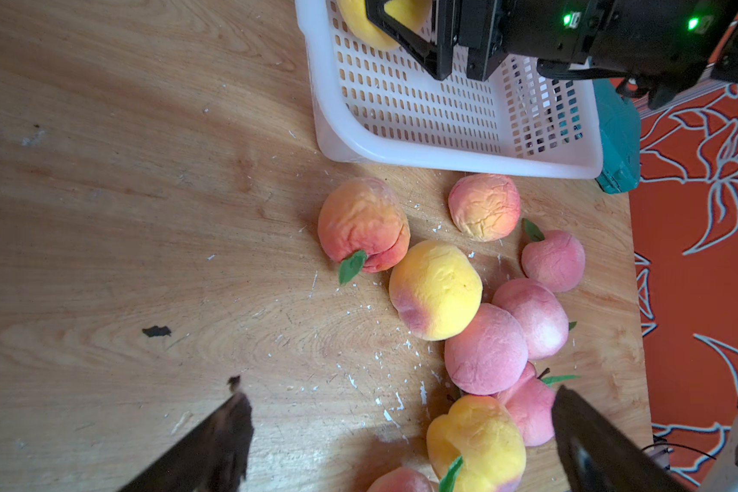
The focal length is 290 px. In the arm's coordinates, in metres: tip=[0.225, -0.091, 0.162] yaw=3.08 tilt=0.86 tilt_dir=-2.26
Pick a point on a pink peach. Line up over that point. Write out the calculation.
Pink peach: at (483, 200)
Where the gripper would land: (279, 350)
Error right in the picture ≈ 0.172 m
Error up in the picture ≈ 0.125 m
Picture right, in the arm's axes = (cos(yaw), sin(yaw)) = (cos(3.08), sin(3.08)) = (-0.998, 0.062)
Picture up, in the arm's axes = (-sin(yaw), cos(yaw)) = (-0.062, -0.998)
Move = error right × picture right + error up × picture up = 0.172 × (-0.998, 0.062) + 0.125 × (-0.062, -0.998) = (-0.179, -0.114) m
Goal = tip + move = (0.225, -0.091) + (-0.179, -0.114) = (0.046, -0.205) m
Length of the move = √((-0.179)² + (-0.114)²) = 0.212 m
Lined up before the move (within 0.02 m)? 0.212 ≥ 0.02, so no
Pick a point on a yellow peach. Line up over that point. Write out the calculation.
Yellow peach: at (434, 279)
Where the gripper would land: (279, 350)
Error right in the picture ≈ 0.097 m
Error up in the picture ≈ 0.049 m
Picture right, in the arm's axes = (cos(yaw), sin(yaw)) = (cos(3.08), sin(3.08)) = (-0.998, 0.062)
Picture up, in the arm's axes = (-sin(yaw), cos(yaw)) = (-0.062, -0.998)
Move = error right × picture right + error up × picture up = 0.097 × (-0.998, 0.062) + 0.049 × (-0.062, -0.998) = (-0.100, -0.043) m
Goal = tip + move = (0.225, -0.091) + (-0.100, -0.043) = (0.125, -0.134) m
Length of the move = √((-0.100)² + (-0.043)²) = 0.109 m
Lined up before the move (within 0.02 m)? 0.109 ≥ 0.02, so no
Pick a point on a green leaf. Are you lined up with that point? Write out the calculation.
Green leaf: at (354, 263)
Where the gripper would land: (279, 350)
Error right in the picture ≈ 0.040 m
Error up in the picture ≈ 0.060 m
Picture right, in the arm's axes = (cos(yaw), sin(yaw)) = (cos(3.08), sin(3.08)) = (-0.998, 0.062)
Picture up, in the arm's axes = (-sin(yaw), cos(yaw)) = (-0.062, -0.998)
Move = error right × picture right + error up × picture up = 0.040 × (-0.998, 0.062) + 0.060 × (-0.062, -0.998) = (-0.044, -0.057) m
Goal = tip + move = (0.225, -0.091) + (-0.044, -0.057) = (0.181, -0.148) m
Length of the move = √((-0.044)² + (-0.057)²) = 0.072 m
Lined up (within 0.02 m)? 0.072 ≥ 0.02, so no
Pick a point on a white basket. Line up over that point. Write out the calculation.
White basket: at (517, 125)
Where the gripper would land: (279, 350)
Error right in the picture ≈ 0.295 m
Error up in the picture ≈ 0.259 m
Picture right, in the arm's axes = (cos(yaw), sin(yaw)) = (cos(3.08), sin(3.08)) = (-0.998, 0.062)
Picture up, in the arm's axes = (-sin(yaw), cos(yaw)) = (-0.062, -0.998)
Move = error right × picture right + error up × picture up = 0.295 × (-0.998, 0.062) + 0.259 × (-0.062, -0.998) = (-0.310, -0.240) m
Goal = tip + move = (0.225, -0.091) + (-0.310, -0.240) = (-0.085, -0.331) m
Length of the move = √((-0.310)² + (-0.240)²) = 0.392 m
Lined up before the move (within 0.02 m)? 0.392 ≥ 0.02, so no
